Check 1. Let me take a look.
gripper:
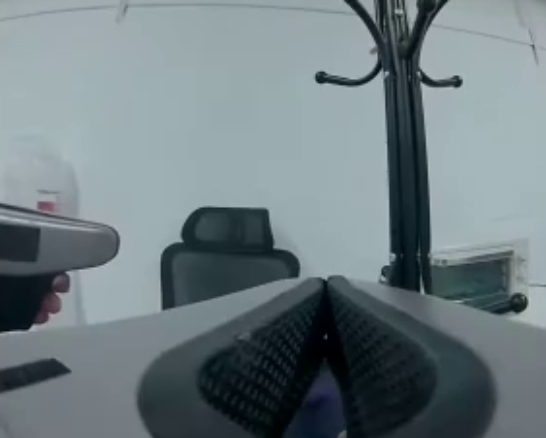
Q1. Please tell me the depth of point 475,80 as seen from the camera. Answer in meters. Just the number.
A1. 1.27

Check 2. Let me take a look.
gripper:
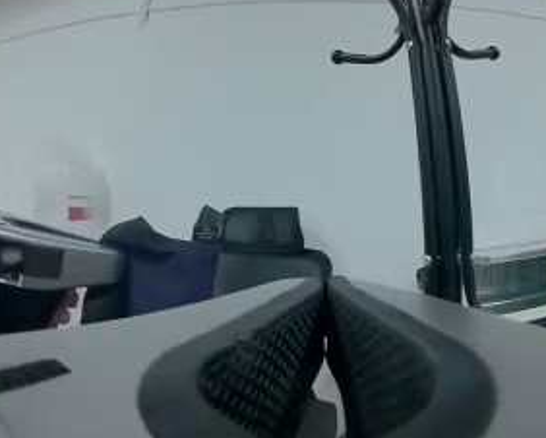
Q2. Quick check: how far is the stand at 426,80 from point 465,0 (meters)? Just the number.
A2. 1.56

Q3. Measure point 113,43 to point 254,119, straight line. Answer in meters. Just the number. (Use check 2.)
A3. 0.96

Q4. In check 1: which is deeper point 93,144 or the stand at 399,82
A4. point 93,144

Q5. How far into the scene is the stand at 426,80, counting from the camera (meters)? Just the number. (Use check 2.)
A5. 0.27

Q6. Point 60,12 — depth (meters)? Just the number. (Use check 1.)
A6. 1.28

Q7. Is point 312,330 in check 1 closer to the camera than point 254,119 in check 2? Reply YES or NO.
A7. YES

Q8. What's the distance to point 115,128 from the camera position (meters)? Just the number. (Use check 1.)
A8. 1.30

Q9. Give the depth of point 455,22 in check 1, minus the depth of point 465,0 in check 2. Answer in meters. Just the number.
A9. 0.18

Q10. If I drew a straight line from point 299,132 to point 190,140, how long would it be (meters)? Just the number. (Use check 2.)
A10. 0.50

